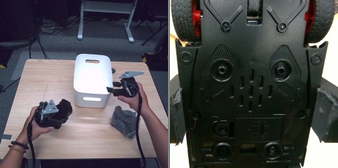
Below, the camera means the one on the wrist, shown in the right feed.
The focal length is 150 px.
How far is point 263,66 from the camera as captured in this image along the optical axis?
7.9 cm

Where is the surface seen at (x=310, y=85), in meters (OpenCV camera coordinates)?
(0.029, 0.001, 0.083)

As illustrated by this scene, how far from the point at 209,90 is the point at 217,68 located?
12 millimetres

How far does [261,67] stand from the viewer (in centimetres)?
7.8

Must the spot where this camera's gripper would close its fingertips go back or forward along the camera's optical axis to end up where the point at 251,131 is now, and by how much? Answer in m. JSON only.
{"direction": "back", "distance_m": 0.026}

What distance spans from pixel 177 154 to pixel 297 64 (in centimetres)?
21.5

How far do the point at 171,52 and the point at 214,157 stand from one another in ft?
0.640

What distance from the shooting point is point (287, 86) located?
0.082m

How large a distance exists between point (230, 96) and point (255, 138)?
2.9 centimetres

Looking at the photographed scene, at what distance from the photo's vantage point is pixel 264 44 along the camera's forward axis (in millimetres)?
76

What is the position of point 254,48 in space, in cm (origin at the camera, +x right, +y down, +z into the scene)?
(0.0, -1.7, 7.6)

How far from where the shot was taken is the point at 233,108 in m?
0.082

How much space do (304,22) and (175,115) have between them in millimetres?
77

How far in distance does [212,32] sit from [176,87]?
1.33 inches

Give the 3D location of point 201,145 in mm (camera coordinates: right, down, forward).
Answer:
(-31, 37, 87)

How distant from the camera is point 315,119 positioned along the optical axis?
87 mm

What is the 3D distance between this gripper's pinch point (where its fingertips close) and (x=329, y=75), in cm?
14.1

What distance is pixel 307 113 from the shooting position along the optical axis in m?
0.087

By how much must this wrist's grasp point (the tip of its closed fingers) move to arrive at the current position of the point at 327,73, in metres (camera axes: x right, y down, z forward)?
(0.099, -0.015, 0.098)

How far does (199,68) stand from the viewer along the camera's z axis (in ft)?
0.244

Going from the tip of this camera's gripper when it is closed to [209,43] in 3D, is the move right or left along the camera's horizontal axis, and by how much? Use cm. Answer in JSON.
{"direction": "left", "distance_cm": 1.7}

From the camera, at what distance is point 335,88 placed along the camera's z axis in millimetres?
85
